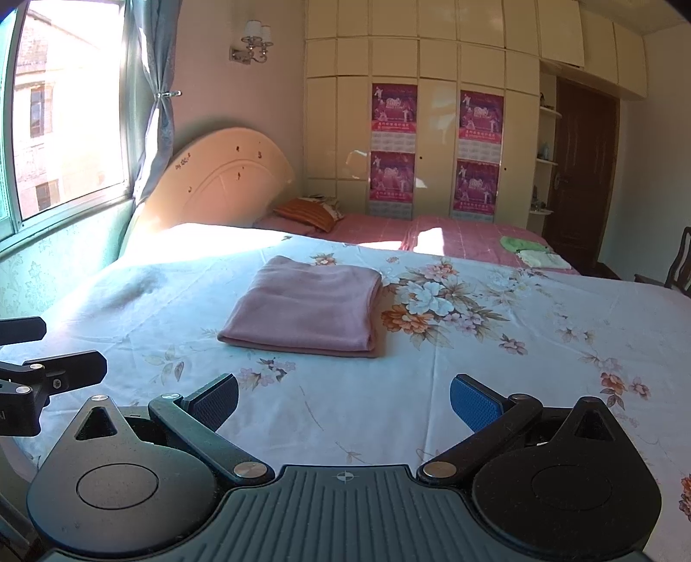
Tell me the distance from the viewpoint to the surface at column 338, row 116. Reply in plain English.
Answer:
It's about 2.464 metres away.
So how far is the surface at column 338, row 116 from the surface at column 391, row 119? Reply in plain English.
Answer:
I'd say 0.452 metres.
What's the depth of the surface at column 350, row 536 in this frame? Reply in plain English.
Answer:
0.042 metres, roughly.
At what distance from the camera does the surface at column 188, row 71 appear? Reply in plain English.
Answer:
Depth: 1.128 metres.
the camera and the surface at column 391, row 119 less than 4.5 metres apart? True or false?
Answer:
true
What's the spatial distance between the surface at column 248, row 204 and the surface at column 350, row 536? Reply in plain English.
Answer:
Somewhere around 1.993 metres.
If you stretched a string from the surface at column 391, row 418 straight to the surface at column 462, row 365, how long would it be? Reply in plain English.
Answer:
Around 0.148 metres.
